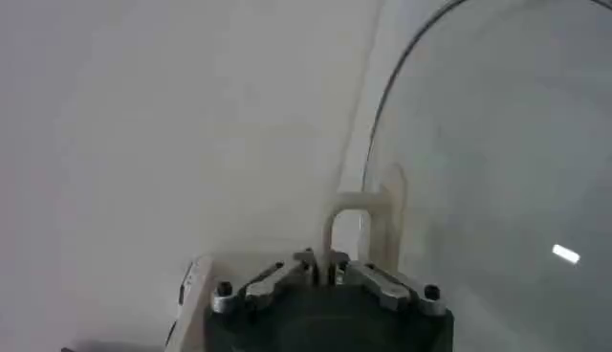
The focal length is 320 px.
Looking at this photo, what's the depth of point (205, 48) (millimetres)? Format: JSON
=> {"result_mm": 462}
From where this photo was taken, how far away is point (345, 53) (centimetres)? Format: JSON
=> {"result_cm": 47.3}
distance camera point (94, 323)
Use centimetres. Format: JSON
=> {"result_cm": 58.8}
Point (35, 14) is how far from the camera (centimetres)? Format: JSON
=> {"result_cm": 43.7}
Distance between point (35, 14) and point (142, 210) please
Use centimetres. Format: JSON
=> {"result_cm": 31.2}
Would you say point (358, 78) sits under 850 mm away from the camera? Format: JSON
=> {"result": true}
